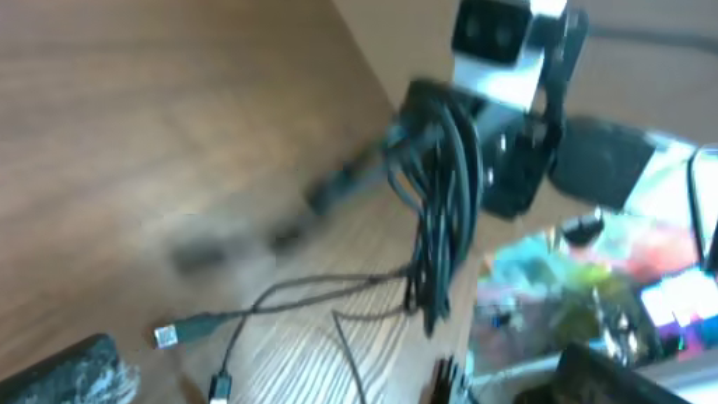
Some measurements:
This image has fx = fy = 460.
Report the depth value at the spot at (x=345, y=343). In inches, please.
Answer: 18.4 inches.
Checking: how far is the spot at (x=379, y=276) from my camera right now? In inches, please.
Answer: 23.0 inches.
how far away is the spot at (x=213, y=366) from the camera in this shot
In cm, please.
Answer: 32.6 centimeters.
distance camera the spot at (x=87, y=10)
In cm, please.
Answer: 36.3 centimeters.
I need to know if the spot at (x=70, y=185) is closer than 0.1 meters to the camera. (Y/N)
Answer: N.
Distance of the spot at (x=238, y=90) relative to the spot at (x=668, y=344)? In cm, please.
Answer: 211.3 centimeters.
